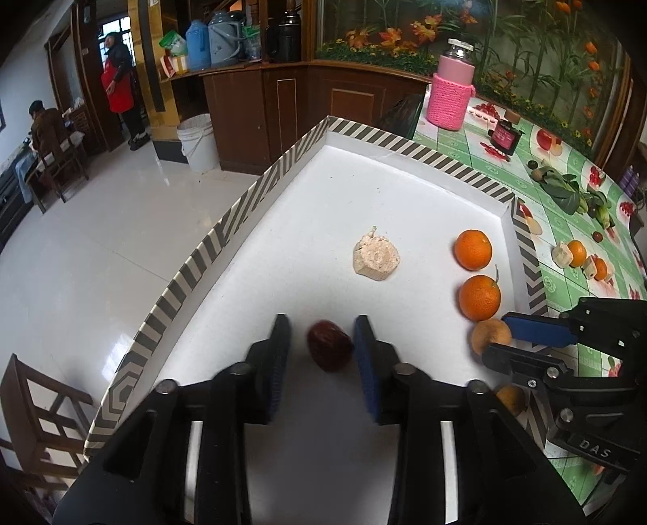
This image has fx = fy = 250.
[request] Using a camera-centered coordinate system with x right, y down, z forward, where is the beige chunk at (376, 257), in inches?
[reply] (1.4, -0.2, 6.0)
